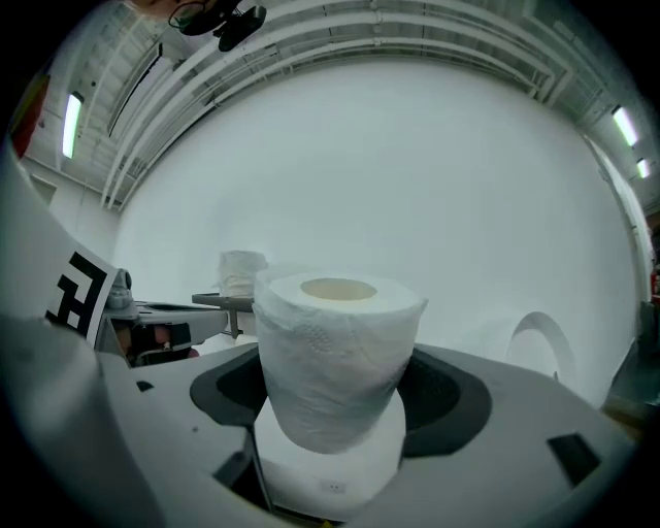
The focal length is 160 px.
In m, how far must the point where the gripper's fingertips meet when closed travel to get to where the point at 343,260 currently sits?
0.245

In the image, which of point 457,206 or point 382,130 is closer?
point 457,206

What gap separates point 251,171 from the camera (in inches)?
17.71

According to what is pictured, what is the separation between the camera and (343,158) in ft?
1.253

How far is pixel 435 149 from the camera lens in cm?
33.3

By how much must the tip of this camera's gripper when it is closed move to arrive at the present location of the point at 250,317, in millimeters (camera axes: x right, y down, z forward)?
(-174, 59, 196)

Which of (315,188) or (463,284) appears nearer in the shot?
(463,284)

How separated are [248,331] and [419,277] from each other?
38.2cm

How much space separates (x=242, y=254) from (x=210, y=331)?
17.4cm

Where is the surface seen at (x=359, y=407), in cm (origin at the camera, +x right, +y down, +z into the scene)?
(1.5, 8.2, 7.0)

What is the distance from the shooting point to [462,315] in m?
0.268

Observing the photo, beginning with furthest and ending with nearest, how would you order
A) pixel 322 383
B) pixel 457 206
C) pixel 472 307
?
pixel 457 206, pixel 472 307, pixel 322 383

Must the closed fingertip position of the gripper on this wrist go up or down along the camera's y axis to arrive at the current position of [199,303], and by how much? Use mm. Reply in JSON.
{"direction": "down", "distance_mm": 38}

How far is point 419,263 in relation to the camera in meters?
0.304

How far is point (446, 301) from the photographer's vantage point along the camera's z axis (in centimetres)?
28.1

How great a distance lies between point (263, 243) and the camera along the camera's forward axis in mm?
395

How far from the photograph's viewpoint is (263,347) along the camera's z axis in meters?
0.071

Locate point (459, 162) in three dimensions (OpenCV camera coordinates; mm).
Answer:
(345, -282, 312)

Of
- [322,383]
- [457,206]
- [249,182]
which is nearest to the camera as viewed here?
[322,383]

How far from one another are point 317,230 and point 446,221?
301 mm

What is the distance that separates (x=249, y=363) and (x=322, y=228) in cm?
32.5

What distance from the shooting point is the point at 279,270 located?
1.185 ft

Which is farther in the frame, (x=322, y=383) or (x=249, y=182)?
(x=249, y=182)

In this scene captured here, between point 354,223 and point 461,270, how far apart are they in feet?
0.858

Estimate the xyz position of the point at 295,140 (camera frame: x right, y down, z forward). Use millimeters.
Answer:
(-131, -424, 440)

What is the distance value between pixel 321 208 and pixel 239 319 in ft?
1.039

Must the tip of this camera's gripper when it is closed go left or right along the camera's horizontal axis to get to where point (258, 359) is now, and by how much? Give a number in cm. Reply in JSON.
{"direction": "left", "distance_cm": 3.8}
